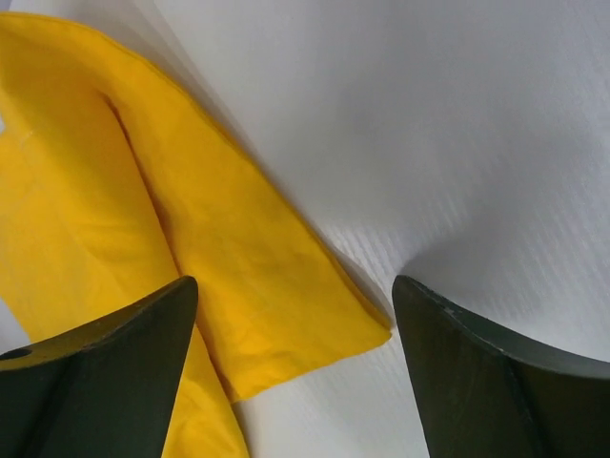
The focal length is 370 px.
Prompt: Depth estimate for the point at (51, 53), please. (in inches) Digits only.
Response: 6.1

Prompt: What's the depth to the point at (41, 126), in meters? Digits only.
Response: 0.152

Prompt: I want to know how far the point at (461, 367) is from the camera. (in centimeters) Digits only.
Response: 9.1

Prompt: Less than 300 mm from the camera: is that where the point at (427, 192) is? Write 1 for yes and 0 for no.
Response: 1

